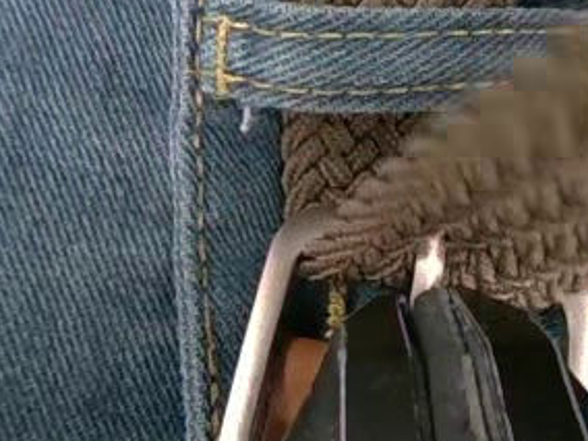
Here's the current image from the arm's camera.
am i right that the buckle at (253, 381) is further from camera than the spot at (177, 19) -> no
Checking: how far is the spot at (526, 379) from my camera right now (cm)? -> 6.8 cm.
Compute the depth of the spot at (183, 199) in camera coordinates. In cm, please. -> Estimated at 11.5 cm.
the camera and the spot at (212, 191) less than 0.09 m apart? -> no
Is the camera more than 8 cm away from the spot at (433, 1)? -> yes
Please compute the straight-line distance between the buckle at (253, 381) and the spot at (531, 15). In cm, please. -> Roughly 5.9 cm.
